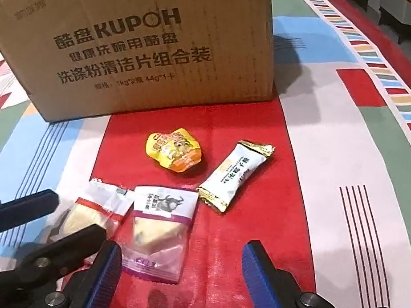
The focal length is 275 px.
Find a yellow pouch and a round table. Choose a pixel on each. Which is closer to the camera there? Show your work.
Yellow pouch: pixel (175, 150), depth ≈ 18.6 cm
Round table: pixel (378, 176), depth ≈ 15.7 cm
Compare the depths: 15.7 < 18.6
Closer: round table
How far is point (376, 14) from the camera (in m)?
1.66
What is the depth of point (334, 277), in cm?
12.8
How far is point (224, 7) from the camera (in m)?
0.15
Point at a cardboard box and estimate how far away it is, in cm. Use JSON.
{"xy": [142, 43], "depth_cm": 18.5}
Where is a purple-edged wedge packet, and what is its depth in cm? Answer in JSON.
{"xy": [159, 234], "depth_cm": 15.8}
